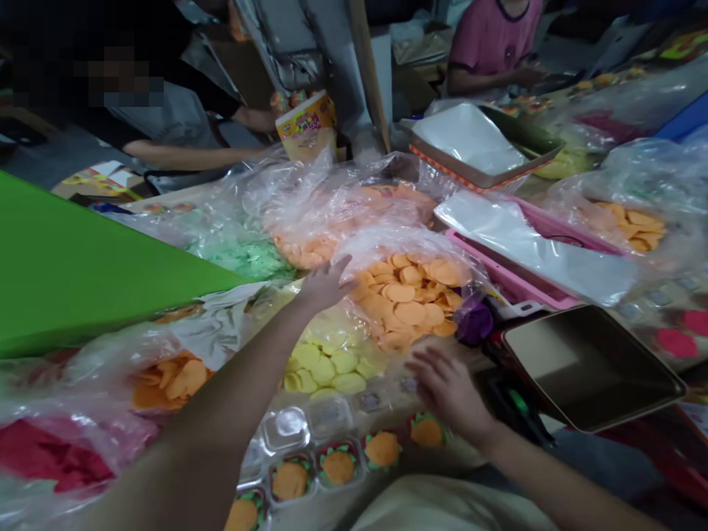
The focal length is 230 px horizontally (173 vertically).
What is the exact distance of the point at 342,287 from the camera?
42.6 cm

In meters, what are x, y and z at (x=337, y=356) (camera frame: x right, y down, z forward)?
(-0.031, 0.246, 0.482)

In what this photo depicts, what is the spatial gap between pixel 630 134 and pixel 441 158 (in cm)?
60.1

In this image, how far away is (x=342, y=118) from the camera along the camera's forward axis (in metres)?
0.937

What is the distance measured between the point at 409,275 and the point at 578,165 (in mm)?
778

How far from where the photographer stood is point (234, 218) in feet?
2.169

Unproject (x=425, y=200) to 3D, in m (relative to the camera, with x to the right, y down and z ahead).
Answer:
(0.185, -0.220, 0.571)

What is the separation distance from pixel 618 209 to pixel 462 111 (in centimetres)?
50.3

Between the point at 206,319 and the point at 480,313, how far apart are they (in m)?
0.536

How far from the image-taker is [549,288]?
0.384 meters

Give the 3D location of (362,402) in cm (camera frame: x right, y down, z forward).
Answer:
(2.0, 37.2, 47.8)

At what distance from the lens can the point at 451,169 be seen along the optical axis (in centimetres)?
48.6

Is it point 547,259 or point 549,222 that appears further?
point 549,222

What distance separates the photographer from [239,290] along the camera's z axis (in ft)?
1.580

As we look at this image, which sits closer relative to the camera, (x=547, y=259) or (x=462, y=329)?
(x=547, y=259)

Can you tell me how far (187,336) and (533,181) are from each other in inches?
40.80

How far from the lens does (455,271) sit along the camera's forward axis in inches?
17.74

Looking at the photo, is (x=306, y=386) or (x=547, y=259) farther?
(x=306, y=386)

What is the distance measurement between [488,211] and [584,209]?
1.043 feet

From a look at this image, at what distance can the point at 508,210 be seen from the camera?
0.468m

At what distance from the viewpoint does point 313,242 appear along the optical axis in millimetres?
608
